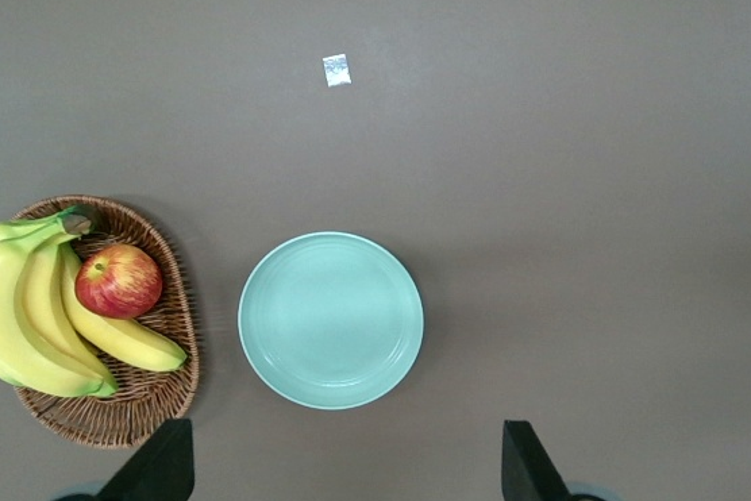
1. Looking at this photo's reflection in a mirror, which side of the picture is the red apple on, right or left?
right
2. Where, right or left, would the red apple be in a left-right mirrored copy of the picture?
right
